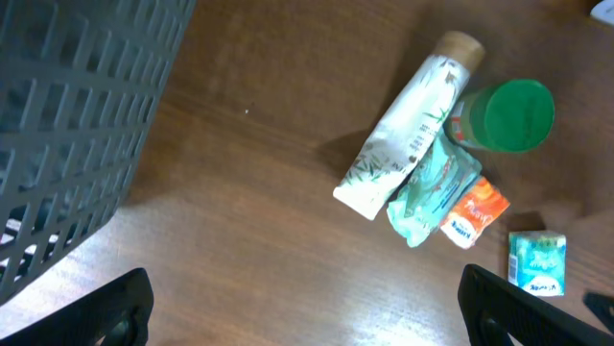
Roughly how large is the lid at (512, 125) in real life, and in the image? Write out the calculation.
Real span ≈ 6.3 cm
Opposite edges: (512, 81), (512, 151)
Span in the image = 151 − 81 = 70 px
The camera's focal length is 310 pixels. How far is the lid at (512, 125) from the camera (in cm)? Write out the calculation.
Distance = focal length × real span ÷ span in the image = 310 × 6.3 ÷ 70 = 27.9 cm
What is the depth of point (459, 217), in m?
0.352
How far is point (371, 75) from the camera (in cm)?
35.2
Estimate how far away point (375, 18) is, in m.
0.343
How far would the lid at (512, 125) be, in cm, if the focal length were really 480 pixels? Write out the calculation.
Distance = focal length × real span ÷ span in the image = 480 × 6.3 ÷ 70 = 43.2 cm
